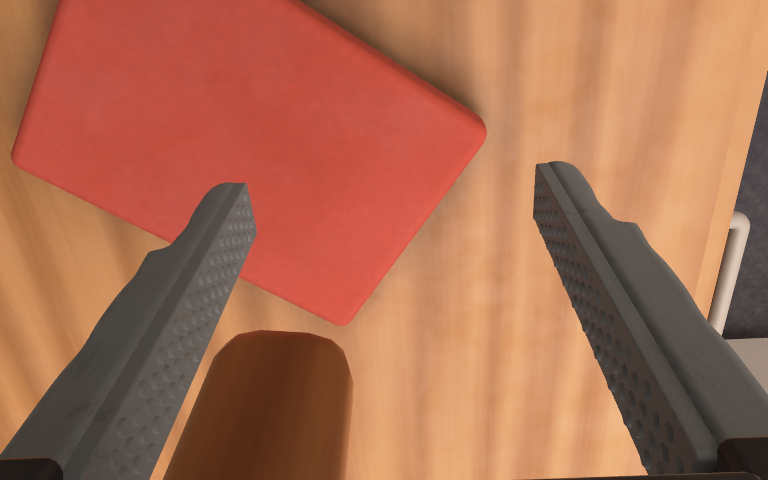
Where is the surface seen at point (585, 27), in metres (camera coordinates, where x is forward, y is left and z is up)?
(0.307, -0.106, 0.112)

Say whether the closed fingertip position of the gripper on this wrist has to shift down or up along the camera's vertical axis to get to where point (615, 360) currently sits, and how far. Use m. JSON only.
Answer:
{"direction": "down", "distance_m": 0.033}

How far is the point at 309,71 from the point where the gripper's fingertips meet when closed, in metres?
0.15

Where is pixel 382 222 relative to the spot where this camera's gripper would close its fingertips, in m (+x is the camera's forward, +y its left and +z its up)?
(0.167, 0.003, -0.002)

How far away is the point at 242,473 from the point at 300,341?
64mm

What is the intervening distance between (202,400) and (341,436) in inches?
2.05

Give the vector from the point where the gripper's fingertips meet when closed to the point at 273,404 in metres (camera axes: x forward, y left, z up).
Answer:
(0.035, 0.041, -0.069)

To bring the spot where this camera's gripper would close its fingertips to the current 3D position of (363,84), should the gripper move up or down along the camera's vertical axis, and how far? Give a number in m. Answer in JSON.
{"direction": "up", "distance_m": 0.067}

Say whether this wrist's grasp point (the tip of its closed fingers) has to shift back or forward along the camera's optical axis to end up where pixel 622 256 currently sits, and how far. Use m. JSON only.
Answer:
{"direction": "back", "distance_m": 0.053}

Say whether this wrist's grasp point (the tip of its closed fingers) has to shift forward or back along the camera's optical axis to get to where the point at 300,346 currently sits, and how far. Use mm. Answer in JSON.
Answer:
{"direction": "forward", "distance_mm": 62}

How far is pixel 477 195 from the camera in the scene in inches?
14.01

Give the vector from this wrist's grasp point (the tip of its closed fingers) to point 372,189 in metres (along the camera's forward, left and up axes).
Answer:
(0.157, 0.009, 0.016)

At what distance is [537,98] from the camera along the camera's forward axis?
0.33 metres

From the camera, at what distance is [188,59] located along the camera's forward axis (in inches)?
11.48

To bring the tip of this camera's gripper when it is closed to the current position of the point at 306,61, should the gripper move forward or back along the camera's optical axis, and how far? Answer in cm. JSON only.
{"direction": "forward", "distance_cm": 12.3}

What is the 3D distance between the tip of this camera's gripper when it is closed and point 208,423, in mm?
100

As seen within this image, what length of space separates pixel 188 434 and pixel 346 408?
5.8cm

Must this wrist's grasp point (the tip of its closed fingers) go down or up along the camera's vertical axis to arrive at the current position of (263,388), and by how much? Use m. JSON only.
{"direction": "down", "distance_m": 0.065}

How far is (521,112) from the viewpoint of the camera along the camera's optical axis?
1.082 ft

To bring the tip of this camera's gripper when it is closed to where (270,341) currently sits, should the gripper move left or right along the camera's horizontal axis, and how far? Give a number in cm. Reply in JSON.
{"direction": "left", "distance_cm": 4.7}
